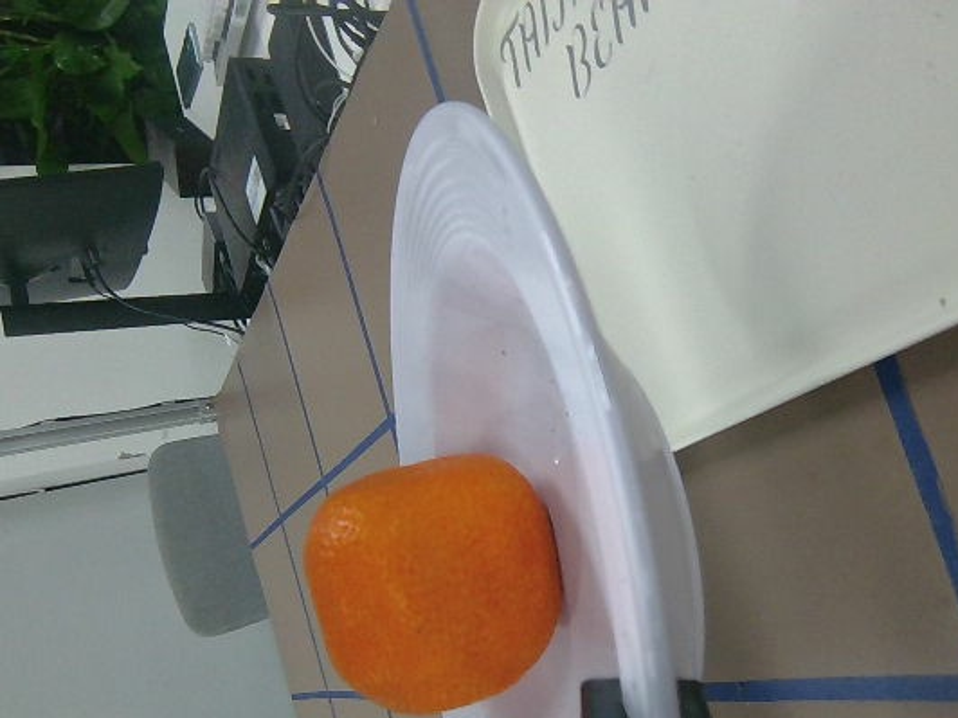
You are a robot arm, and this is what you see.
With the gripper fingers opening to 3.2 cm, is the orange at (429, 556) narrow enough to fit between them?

Nope.

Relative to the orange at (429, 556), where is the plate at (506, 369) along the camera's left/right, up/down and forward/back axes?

Right by 2.0 cm, up by 5.3 cm, forward by 1.6 cm.

